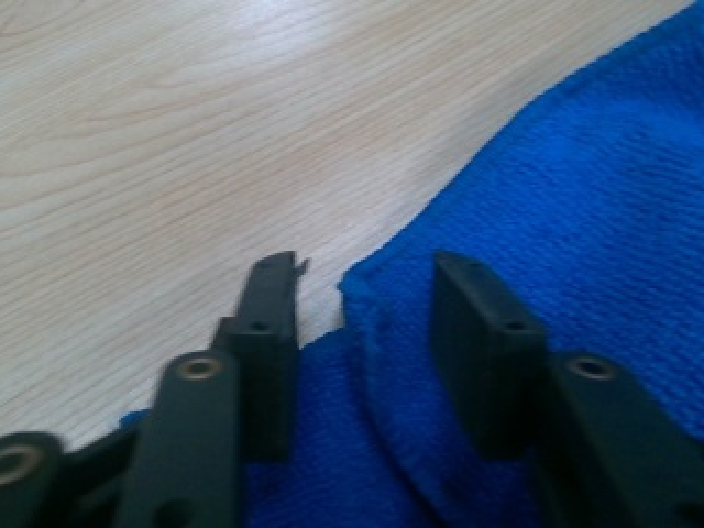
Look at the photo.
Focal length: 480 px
Estimate the camera's range to the surface at column 650, row 251. Report lengths in centimetres. About 9.5 cm.
Which one is farther, camera-wise: the surface at column 540, row 383 or the surface at column 335, row 56? The surface at column 335, row 56.
What's the depth of the surface at column 265, row 333 in this frame, in centimetres? About 7.1 cm.
Please give distance of the surface at column 152, row 78 from the surface at column 265, row 194. Report lengths in centimetres. About 5.7 cm.
How far is the surface at column 265, row 194 from where the picture was taken, in centimetres? About 13.3 cm.
Where along the depth axis is the surface at column 214, row 212, counting from the camera, in centimetres? About 12.9 cm.
From the viewpoint of this shot, is the surface at column 152, row 78 under 20 cm away? Yes.
